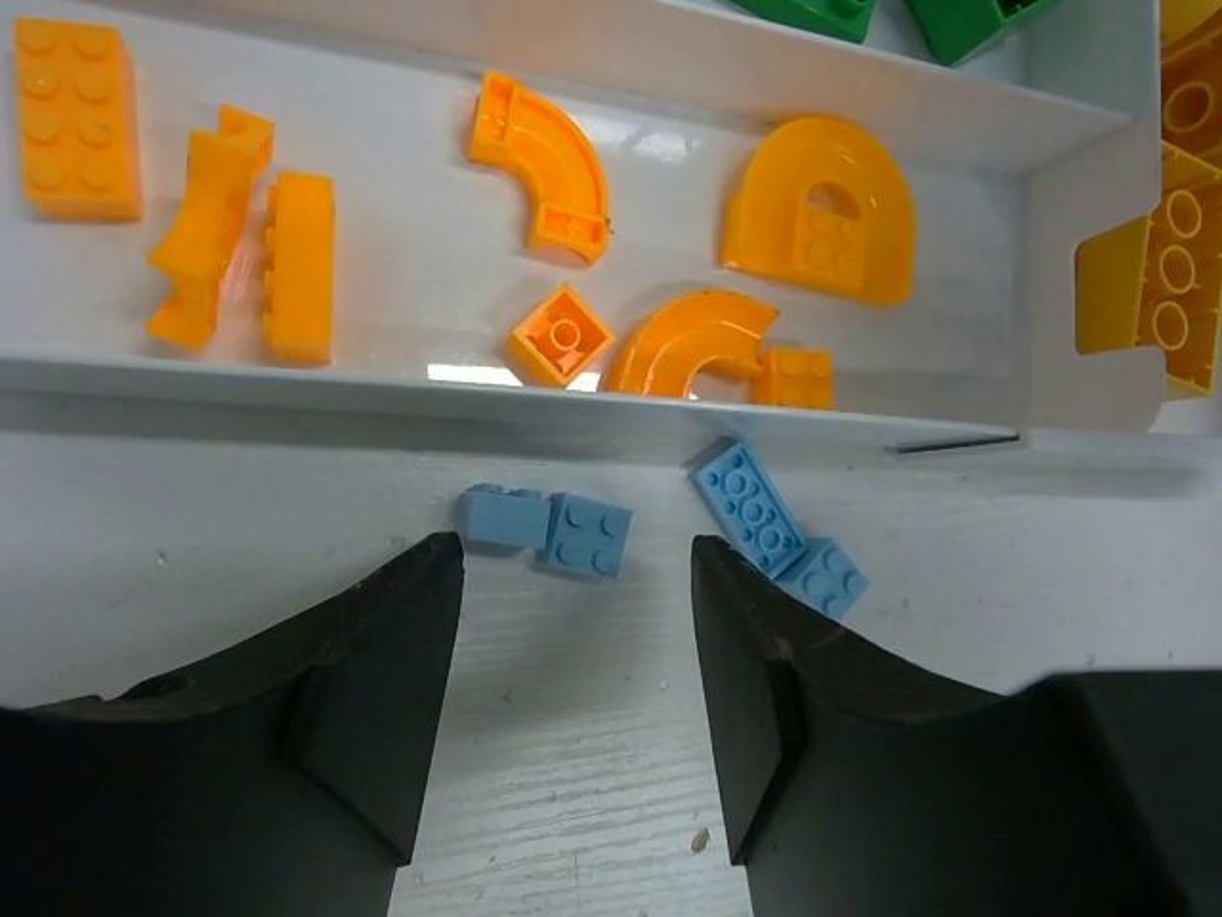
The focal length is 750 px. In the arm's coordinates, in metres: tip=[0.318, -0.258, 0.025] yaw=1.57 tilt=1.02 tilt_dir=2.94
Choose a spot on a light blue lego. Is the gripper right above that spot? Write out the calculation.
Light blue lego: at (739, 495)
Where the gripper would land: (577, 550)
Offset right in the image ≈ 0.041 m
Offset up in the image ≈ 0.013 m
Image right, in the arm's axes = (cos(yaw), sin(yaw)) = (cos(1.57), sin(1.57)) = (0.001, 1.000)
Image up, in the arm's axes = (-sin(yaw), cos(yaw)) = (-1.000, 0.001)
Move = offset right · image right + offset up · image up = 0.041 · (0.001, 1.000) + 0.013 · (-1.000, 0.001) = (-0.013, 0.041) m
Target = tip + move = (0.318, -0.258) + (-0.013, 0.041) = (0.305, -0.217) m
Distance to move = √((-0.013)² + 0.041²) = 0.043 m
Lined up (within 0.02 m)? 0.043 ≥ 0.02, so no
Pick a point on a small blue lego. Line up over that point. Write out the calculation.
Small blue lego: at (825, 581)
Where the gripper would land: (577, 550)
Offset right in the image ≈ 0.062 m
Offset up in the image ≈ -0.008 m
Image right, in the arm's axes = (cos(yaw), sin(yaw)) = (cos(1.57), sin(1.57)) = (0.001, 1.000)
Image up, in the arm's axes = (-sin(yaw), cos(yaw)) = (-1.000, 0.001)
Move = offset right · image right + offset up · image up = 0.062 · (0.001, 1.000) + (-0.008) · (-1.000, 0.001) = (0.008, 0.062) m
Target = tip + move = (0.318, -0.258) + (0.008, 0.062) = (0.326, -0.196) m
Distance to move = √(0.008² + 0.062²) = 0.063 m
Lined up already (within 0.02 m)? 0.063 ≥ 0.02, so no
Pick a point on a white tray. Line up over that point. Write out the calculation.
White tray: at (1028, 151)
Where the gripper would land: (577, 550)
Offset right in the image ≈ 0.120 m
Offset up in the image ≈ 0.104 m
Image right, in the arm's axes = (cos(yaw), sin(yaw)) = (cos(1.57), sin(1.57)) = (0.001, 1.000)
Image up, in the arm's axes = (-sin(yaw), cos(yaw)) = (-1.000, 0.001)
Move = offset right · image right + offset up · image up = 0.120 · (0.001, 1.000) + 0.104 · (-1.000, 0.001) = (-0.104, 0.120) m
Target = tip + move = (0.318, -0.258) + (-0.104, 0.120) = (0.214, -0.138) m
Distance to move = √((-0.104)² + 0.120²) = 0.159 m
Lined up already (within 0.02 m)? 0.159 ≥ 0.02, so no
